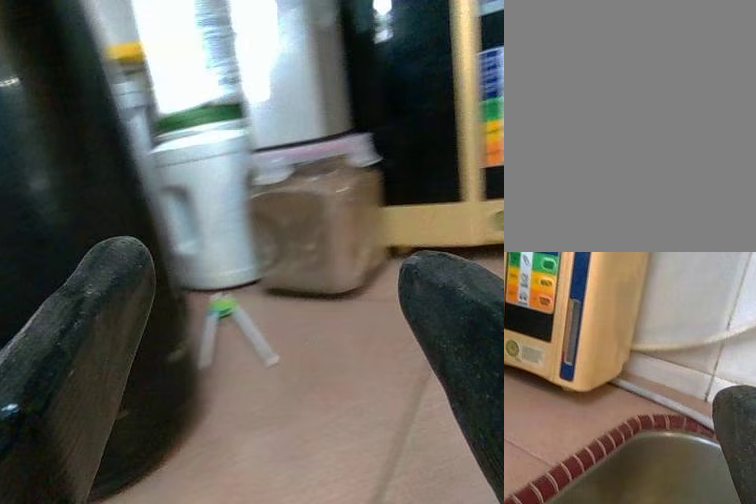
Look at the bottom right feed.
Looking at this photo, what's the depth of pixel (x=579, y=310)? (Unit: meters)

0.371 m.

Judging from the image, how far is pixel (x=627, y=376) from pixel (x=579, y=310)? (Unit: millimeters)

174 mm.

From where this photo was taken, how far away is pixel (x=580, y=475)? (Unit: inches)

12.6 in.

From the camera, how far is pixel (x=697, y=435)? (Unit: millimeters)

434 mm.

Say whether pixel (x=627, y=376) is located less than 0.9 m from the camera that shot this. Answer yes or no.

Yes.

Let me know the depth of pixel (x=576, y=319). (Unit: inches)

14.8 in.

